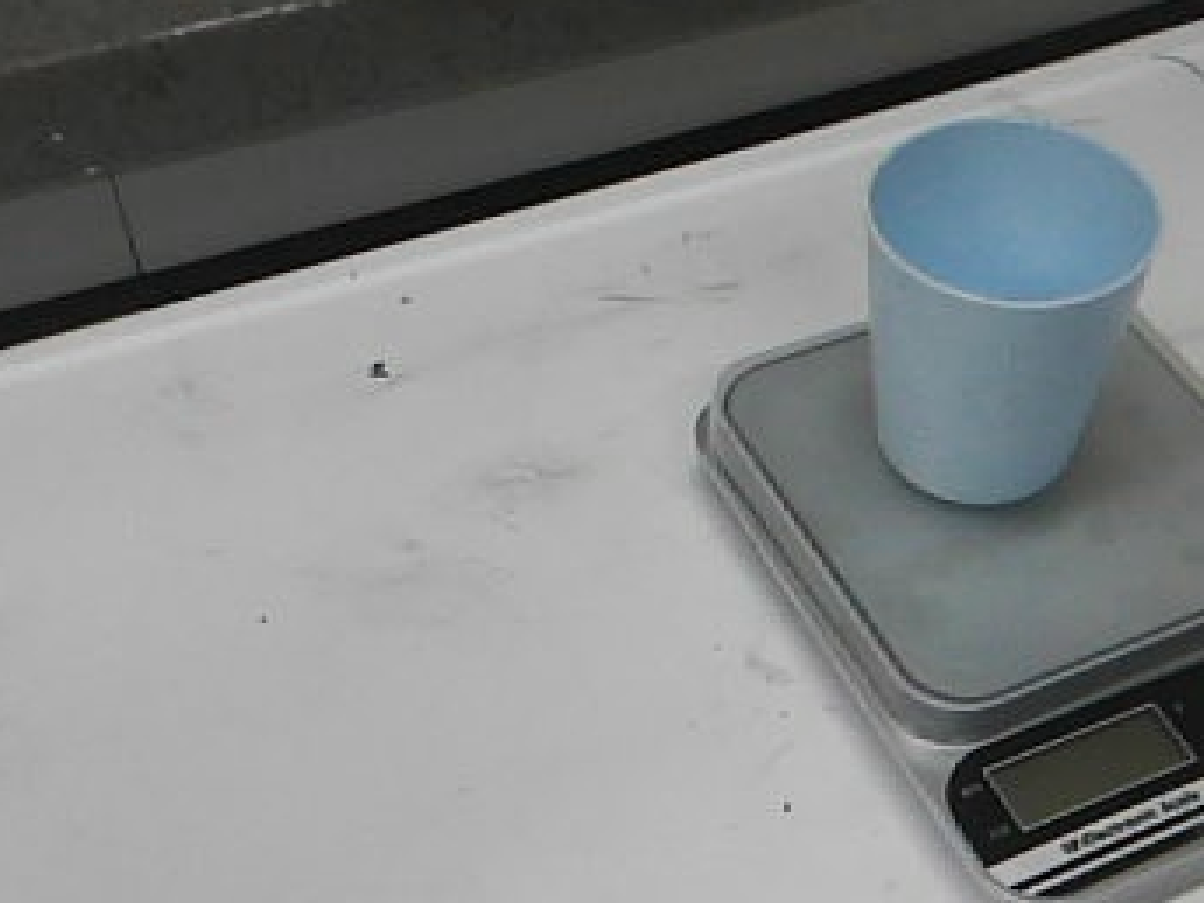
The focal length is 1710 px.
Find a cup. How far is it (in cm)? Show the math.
Position in the image: (1016, 236)
Edge pixels: (1015, 120), (1015, 502)
Size in the image = 502 − 120 = 382 px
True size ≈ 10.1 cm
Distance from the camera = focal length × true size ÷ size in the image = 1710 × 10.1 ÷ 382 = 45.2 cm
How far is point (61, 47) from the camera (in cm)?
50.3
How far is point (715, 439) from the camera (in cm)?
51.0
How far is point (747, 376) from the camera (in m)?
0.51
